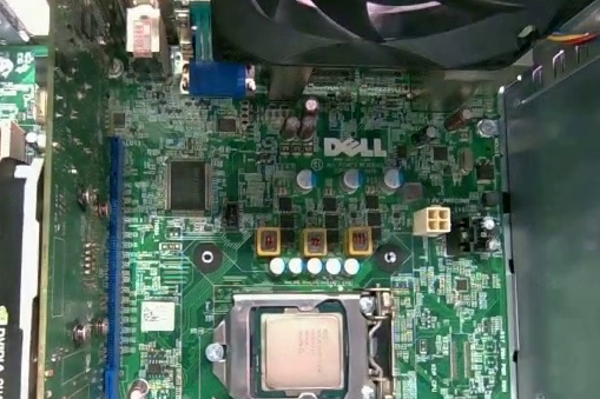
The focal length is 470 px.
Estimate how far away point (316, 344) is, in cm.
18.4
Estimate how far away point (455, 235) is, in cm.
19.0
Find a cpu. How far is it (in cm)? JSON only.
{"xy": [303, 354], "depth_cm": 18.4}
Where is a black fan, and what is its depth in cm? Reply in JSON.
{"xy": [395, 17], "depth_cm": 13.8}
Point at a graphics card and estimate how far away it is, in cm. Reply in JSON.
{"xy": [12, 358], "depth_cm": 11.5}
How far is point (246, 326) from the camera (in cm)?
18.6
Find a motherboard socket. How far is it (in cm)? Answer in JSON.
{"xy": [238, 374], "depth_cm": 18.4}
